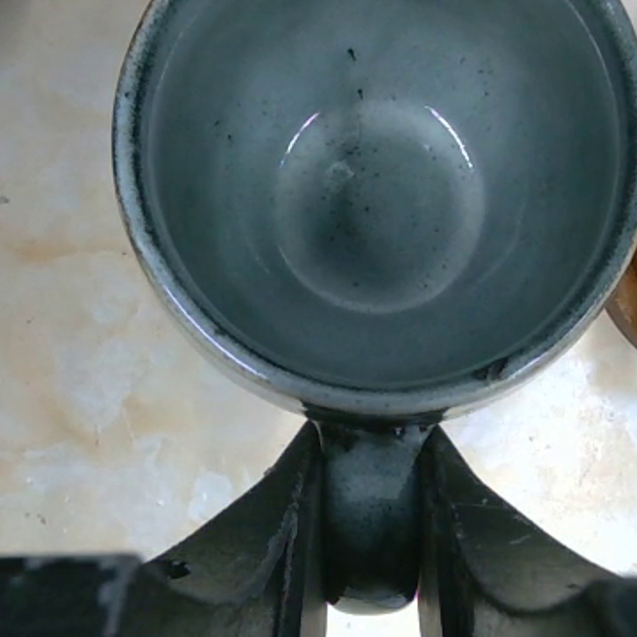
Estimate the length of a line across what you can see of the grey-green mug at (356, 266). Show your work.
Physical size ≈ 7.1 cm
Edge pixels: (144, 266), (625, 266)
Size in pixels = 625 - 144 = 481 px
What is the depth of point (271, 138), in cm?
12.6
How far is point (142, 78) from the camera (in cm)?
9.9
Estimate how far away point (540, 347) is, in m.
0.103
